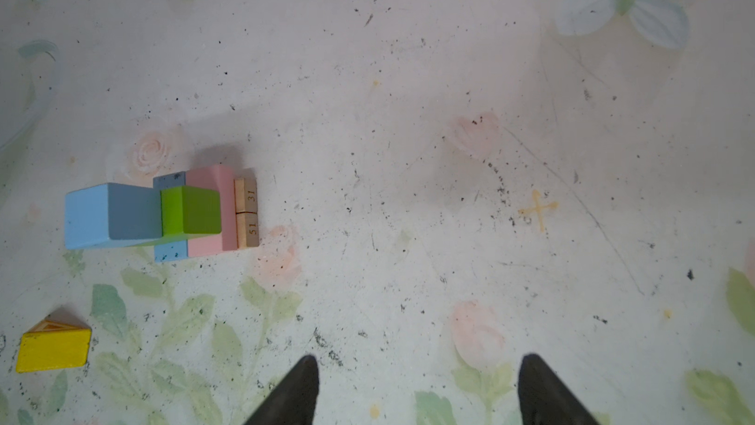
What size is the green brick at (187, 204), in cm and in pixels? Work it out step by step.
Actual size ≈ 3.1 cm
Edge pixels: (186, 186), (189, 238)
Size in the image = √((189 − 186)² + (238 − 186)²) = 52 px
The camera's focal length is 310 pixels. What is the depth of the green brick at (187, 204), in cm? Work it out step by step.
Distance = focal length × actual size ÷ size in the image = 310 × 3.1 ÷ 52 = 18.5 cm
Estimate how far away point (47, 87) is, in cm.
30.8
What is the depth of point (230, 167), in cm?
26.0
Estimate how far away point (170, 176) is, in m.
0.23
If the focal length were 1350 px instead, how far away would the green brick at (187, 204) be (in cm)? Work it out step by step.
Distance = focal length × actual size ÷ size in the image = 1350 × 3.1 ÷ 52 = 80.5 cm
